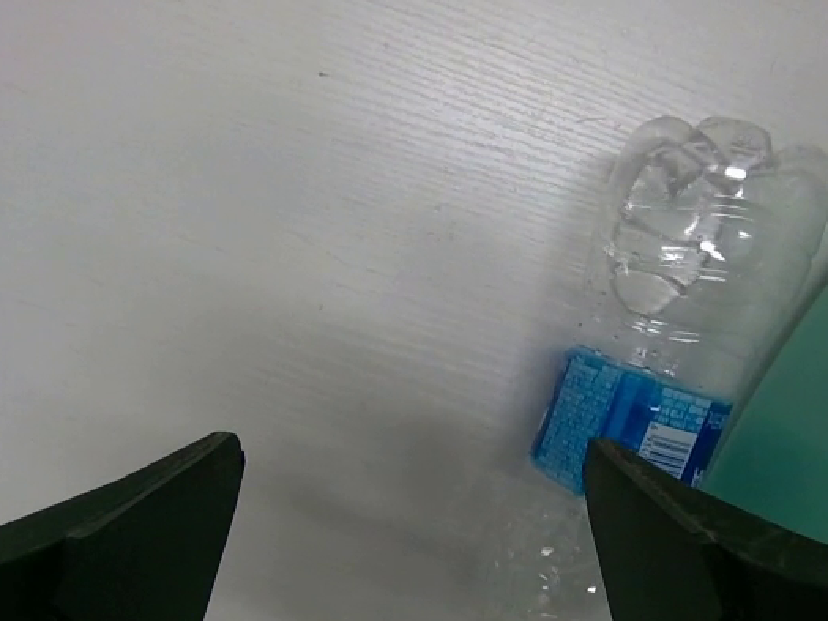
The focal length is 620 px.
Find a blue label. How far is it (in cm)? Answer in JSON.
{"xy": [669, 424], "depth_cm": 19.5}
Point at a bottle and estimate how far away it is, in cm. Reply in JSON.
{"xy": [712, 224], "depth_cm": 23.2}
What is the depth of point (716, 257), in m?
0.235
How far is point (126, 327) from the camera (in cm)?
24.6
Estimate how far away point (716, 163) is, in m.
0.227
